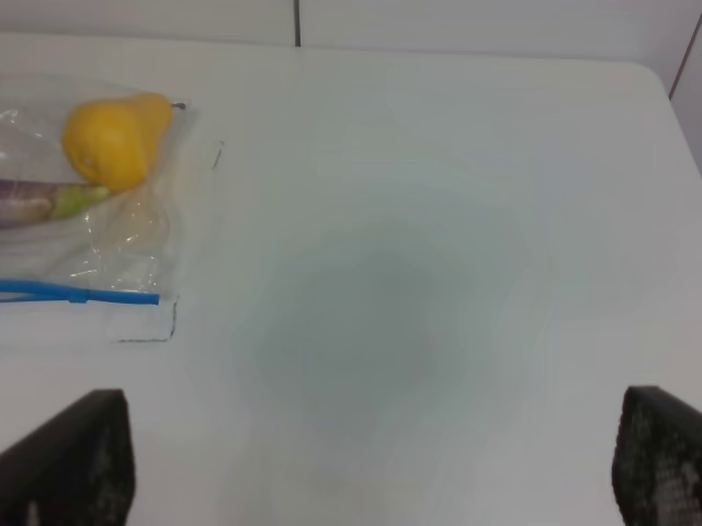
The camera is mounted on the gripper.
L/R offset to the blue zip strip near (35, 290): 19.4 centimetres left
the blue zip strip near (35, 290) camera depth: 42.7 centimetres
